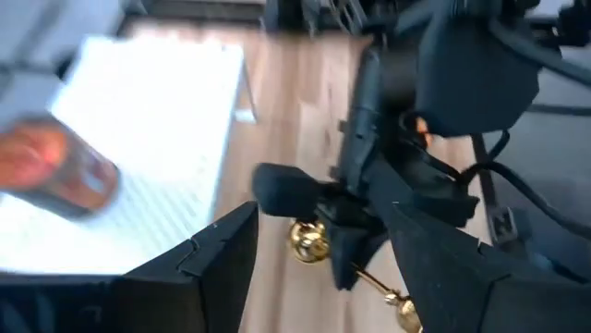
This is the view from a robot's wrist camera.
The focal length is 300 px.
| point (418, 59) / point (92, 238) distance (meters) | 0.338 |
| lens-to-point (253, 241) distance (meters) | 0.096 |
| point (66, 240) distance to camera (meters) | 0.304 |
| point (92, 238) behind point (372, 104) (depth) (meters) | 0.095 |
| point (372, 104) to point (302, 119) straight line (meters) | 0.352 |
